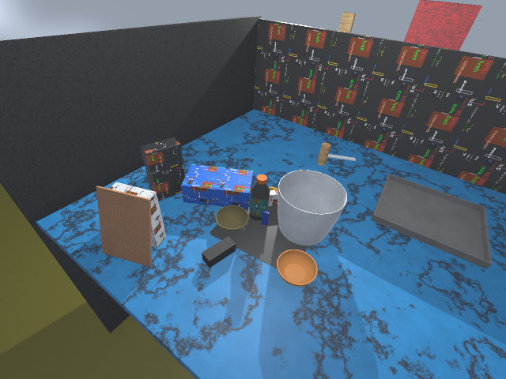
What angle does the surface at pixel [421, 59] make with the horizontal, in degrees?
90 degrees

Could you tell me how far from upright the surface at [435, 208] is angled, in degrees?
90 degrees

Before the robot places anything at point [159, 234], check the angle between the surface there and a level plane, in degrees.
90 degrees

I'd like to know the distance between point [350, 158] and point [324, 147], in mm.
179 mm

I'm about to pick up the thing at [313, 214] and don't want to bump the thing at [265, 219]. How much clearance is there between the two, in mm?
23 mm

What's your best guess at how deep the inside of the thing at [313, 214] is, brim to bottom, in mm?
145 mm

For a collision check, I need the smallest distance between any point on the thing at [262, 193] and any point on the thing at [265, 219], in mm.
11 mm

